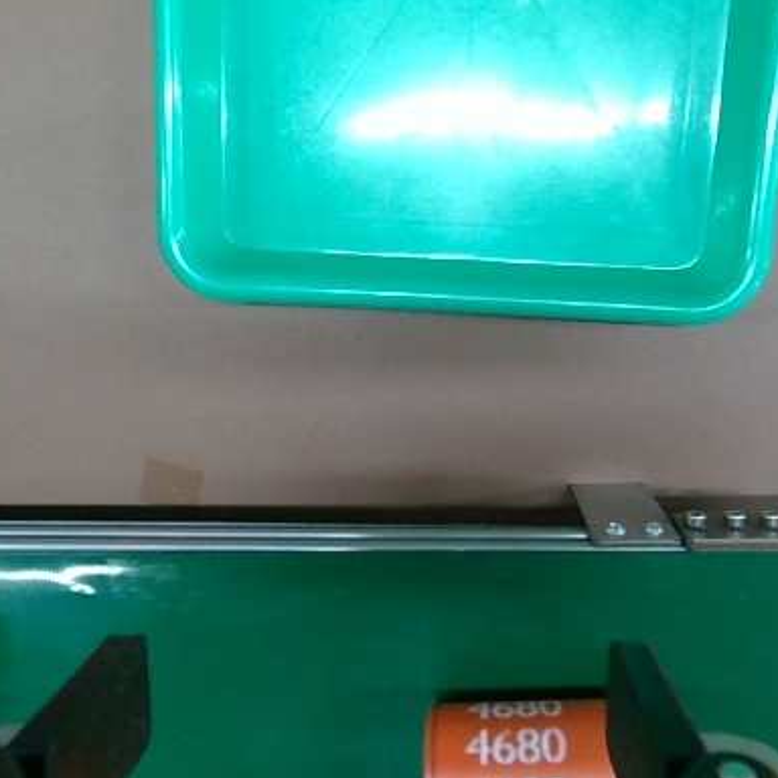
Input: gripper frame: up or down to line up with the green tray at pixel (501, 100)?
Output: Move the gripper up.
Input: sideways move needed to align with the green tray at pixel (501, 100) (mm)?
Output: Just about 40 mm right.
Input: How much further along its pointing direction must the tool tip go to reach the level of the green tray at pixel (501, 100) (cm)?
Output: I'd say 18.8 cm.
